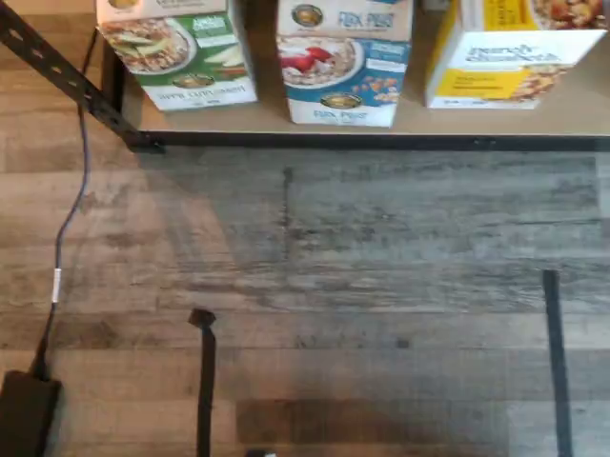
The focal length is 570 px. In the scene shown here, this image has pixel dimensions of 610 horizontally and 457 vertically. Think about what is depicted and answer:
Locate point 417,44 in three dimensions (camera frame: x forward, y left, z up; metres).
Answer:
(0.743, -0.135, 0.250)

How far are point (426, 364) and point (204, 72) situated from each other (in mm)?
458

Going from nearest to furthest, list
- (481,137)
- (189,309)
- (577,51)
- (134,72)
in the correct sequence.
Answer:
(577,51) → (134,72) → (481,137) → (189,309)

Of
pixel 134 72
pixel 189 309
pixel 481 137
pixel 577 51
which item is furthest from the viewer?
pixel 189 309

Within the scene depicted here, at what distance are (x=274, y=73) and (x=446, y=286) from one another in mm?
361

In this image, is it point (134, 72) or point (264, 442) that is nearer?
point (134, 72)

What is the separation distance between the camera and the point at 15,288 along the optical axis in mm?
806

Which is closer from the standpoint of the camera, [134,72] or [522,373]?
[134,72]

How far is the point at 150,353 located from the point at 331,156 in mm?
367

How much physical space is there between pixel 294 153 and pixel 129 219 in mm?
249

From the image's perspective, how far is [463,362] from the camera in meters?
0.758

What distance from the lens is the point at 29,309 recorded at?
2.627 ft

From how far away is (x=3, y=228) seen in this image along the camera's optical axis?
820mm

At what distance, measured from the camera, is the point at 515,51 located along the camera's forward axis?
1.853 ft

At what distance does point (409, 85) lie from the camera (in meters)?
0.736

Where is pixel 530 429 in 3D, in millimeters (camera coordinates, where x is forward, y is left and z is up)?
(743, -279, -245)

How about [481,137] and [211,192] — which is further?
[211,192]

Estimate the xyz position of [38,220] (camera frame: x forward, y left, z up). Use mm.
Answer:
(818, 388, 26)

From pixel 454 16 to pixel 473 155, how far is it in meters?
0.279

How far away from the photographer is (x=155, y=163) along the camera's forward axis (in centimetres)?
81.8

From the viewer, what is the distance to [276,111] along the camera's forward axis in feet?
2.411

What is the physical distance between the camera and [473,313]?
0.766 metres

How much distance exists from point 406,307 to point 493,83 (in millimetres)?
305
